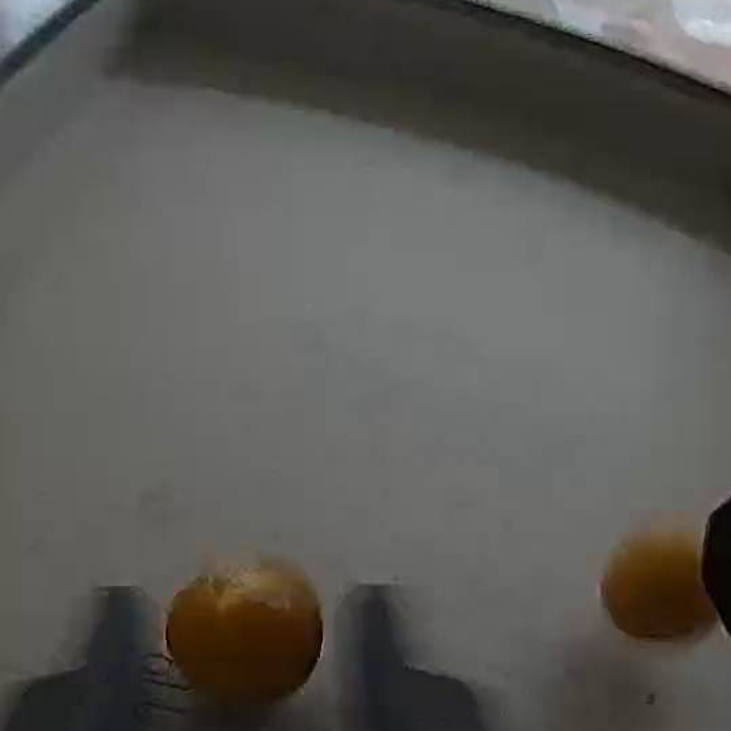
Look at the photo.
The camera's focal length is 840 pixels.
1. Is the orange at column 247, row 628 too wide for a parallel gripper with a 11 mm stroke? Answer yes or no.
yes
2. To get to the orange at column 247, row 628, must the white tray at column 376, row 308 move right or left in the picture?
left
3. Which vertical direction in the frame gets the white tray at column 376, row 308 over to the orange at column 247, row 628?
down
